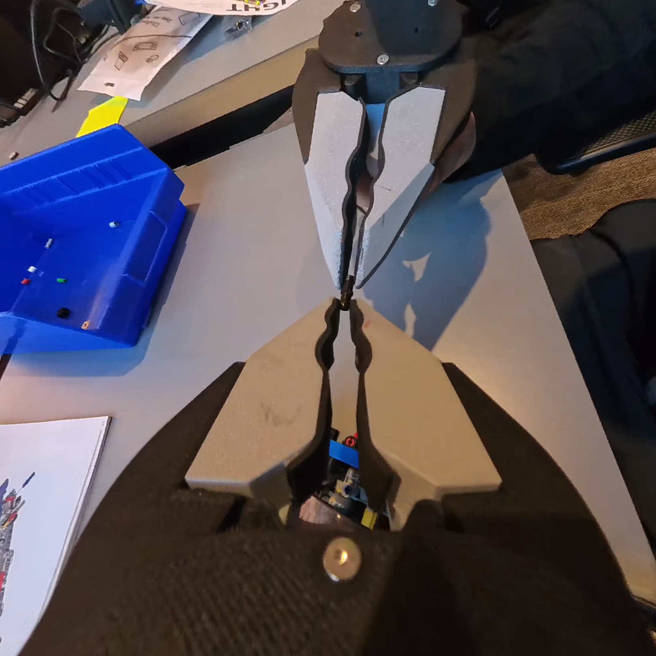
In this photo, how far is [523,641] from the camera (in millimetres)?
40

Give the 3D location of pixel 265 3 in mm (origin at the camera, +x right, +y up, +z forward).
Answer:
(-74, 396, 408)

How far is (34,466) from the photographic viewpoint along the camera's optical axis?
1.056ft

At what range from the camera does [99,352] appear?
1.194 ft

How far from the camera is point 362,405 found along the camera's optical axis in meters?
0.081

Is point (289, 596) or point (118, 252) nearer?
point (289, 596)

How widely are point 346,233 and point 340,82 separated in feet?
0.294

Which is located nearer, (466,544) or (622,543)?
(466,544)

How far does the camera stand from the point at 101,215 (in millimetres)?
458

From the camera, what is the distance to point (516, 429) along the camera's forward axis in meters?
0.072

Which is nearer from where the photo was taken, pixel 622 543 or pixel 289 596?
pixel 289 596

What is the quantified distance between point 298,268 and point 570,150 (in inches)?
10.09

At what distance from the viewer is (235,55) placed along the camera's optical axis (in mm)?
388

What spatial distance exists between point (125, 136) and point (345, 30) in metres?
0.280

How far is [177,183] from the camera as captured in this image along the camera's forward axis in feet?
1.256

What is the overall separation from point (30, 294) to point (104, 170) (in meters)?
0.217

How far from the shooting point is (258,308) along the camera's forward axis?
0.303 m

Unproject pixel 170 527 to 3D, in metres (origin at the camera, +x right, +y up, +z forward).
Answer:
(-0.027, -0.035, 0.059)

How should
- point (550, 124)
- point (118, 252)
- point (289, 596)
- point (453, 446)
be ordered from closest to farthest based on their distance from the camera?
point (289, 596)
point (453, 446)
point (550, 124)
point (118, 252)

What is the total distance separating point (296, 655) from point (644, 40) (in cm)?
36.7

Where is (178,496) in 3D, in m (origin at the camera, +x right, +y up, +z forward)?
(-0.028, -0.032, 0.063)

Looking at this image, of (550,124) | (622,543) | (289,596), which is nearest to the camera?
(289,596)

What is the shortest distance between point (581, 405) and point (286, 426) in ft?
0.608
